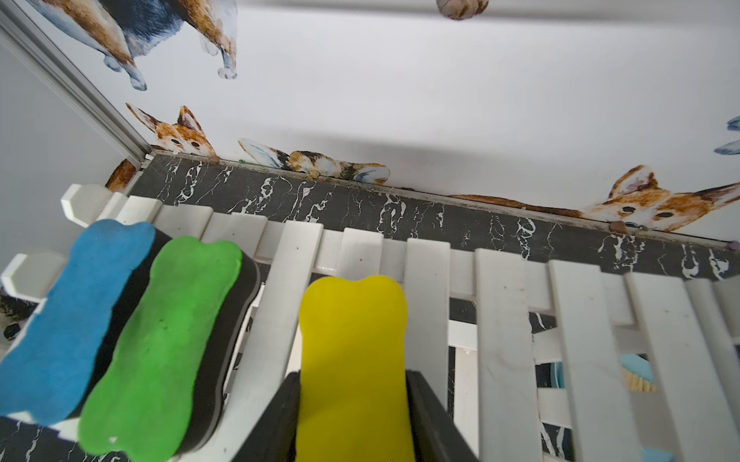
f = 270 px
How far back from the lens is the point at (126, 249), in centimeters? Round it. I'd estimate 11 centimeters.
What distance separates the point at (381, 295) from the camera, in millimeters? I'd estimate 95 millimeters.
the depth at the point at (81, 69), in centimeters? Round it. Depth: 44 centimeters.
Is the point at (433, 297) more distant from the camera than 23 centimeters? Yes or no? no
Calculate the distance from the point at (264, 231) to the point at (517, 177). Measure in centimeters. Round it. About 42 centimeters, straight-line.
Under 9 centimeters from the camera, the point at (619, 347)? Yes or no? no
